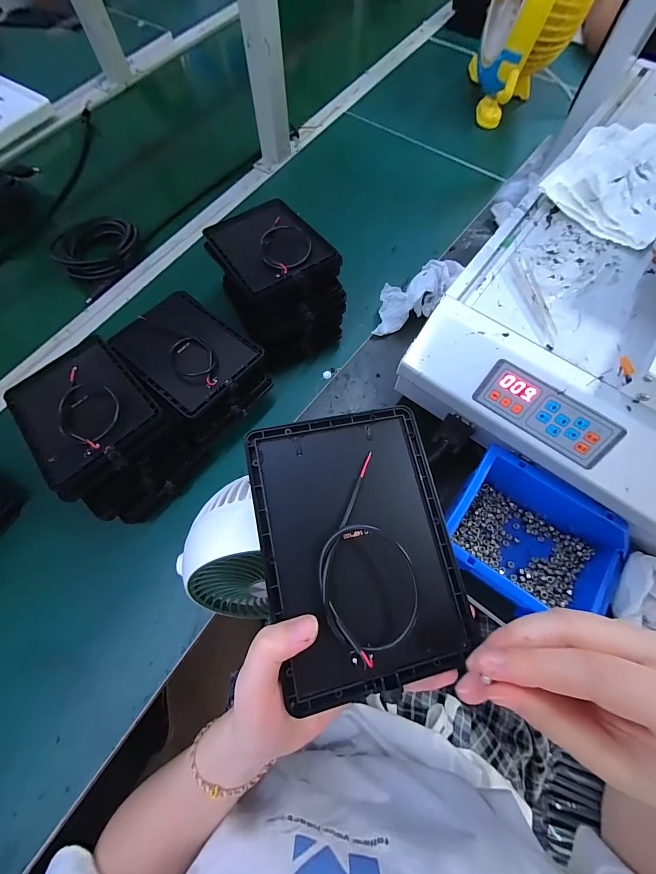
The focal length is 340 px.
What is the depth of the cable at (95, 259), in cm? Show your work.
Endpoints: (68, 276), (132, 223)
True span ≈ 13.2 cm
Span in pixels = √((132 - 68)² + (276 - 223)²) = 83 px
Depth = focal length · true span / span in pixels = 340 · 13.2 / 83 = 54.1 cm
